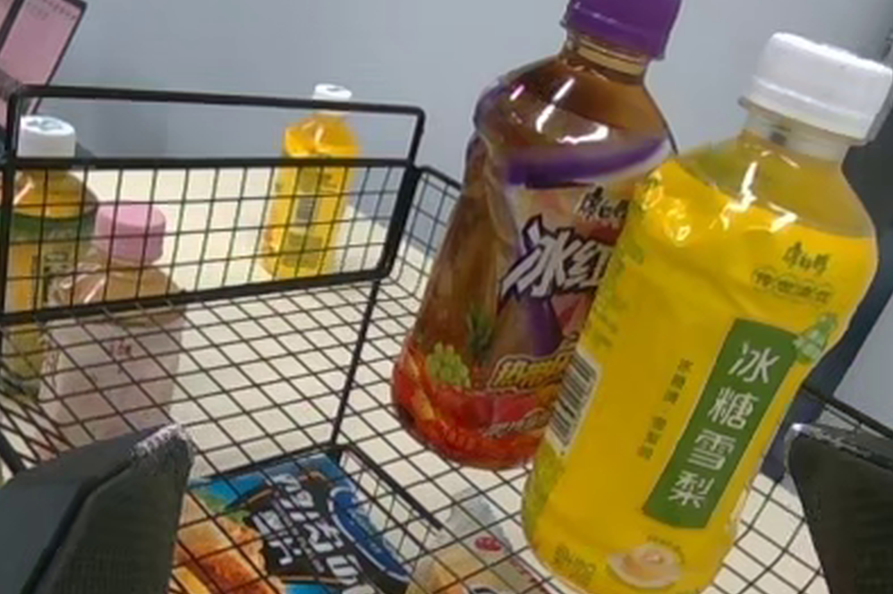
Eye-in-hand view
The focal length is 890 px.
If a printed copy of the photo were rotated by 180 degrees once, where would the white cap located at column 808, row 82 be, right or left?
Left.
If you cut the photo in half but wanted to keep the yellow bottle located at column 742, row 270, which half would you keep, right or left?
Right.
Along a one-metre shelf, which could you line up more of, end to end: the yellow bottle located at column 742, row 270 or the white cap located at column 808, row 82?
The white cap.
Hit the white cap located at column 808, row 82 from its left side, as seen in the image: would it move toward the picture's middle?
No.
